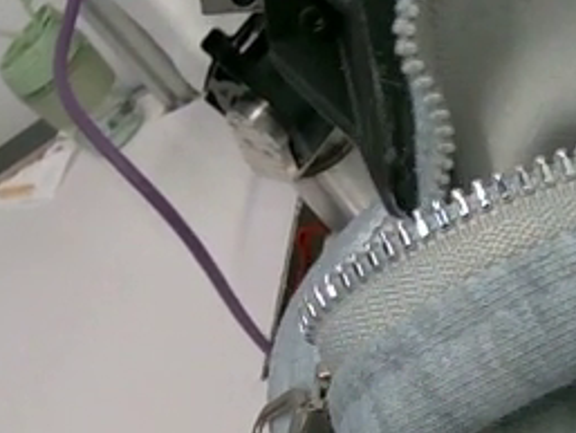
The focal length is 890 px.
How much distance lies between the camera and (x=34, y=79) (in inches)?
32.84

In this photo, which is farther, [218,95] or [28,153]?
[28,153]

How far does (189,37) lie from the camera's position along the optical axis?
46.3 centimetres

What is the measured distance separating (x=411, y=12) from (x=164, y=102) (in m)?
0.784

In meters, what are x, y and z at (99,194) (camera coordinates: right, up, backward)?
(-0.173, 0.019, -0.854)

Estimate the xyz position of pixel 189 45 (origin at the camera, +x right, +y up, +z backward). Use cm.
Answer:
(-4.8, 8.5, -46.5)

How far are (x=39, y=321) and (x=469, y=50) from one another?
2.271 feet

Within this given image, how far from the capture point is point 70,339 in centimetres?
70.9

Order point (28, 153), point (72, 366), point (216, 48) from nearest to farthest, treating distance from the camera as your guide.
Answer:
1. point (216, 48)
2. point (72, 366)
3. point (28, 153)

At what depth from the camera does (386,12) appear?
0.146 m

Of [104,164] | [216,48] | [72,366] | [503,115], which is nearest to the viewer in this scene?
[503,115]

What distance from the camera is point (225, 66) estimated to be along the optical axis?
0.464m

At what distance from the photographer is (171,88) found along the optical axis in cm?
87.2

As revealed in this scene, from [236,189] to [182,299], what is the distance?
0.105 m

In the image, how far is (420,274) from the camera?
0.100 metres

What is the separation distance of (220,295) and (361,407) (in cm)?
49.8

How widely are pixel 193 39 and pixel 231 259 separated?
0.715 ft

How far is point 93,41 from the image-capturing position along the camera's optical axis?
90.7 cm

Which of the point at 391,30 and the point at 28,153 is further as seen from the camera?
the point at 28,153

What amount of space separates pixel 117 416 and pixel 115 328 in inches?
3.65

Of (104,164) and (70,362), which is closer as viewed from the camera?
(70,362)

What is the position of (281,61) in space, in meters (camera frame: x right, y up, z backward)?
(-0.001, 0.034, -0.200)

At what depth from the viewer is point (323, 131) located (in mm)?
484
